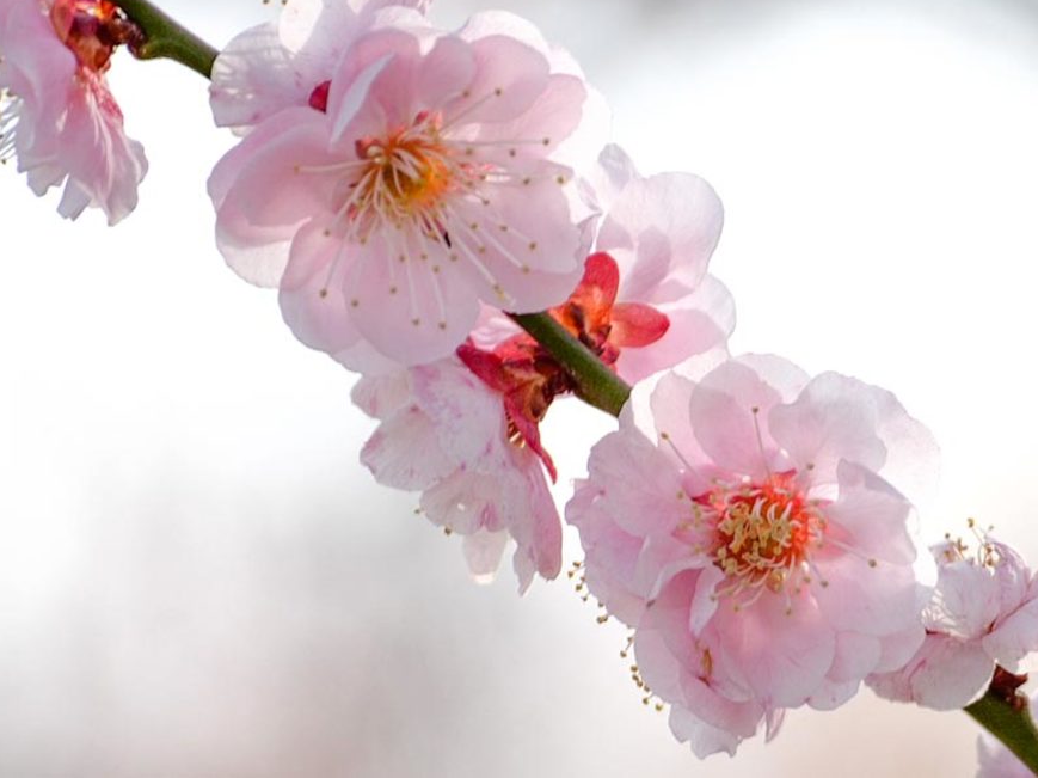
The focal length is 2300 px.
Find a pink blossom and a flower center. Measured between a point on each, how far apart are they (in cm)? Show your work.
Pink blossom: pixel (756, 541), depth ≈ 16.7 cm
Flower center: pixel (761, 534), depth ≈ 16.7 cm
Difference across the image ≈ 0.1 cm
Depth difference = 16.7 - 16.7 = 0.0 cm
Total distance = sqrt(difference across the image^2 + depth difference^2) = sqrt(0.1^2 + 0.0^2) = 0.1 cm
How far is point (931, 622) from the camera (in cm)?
16.5
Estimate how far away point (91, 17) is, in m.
0.174
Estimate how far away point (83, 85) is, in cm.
17.4
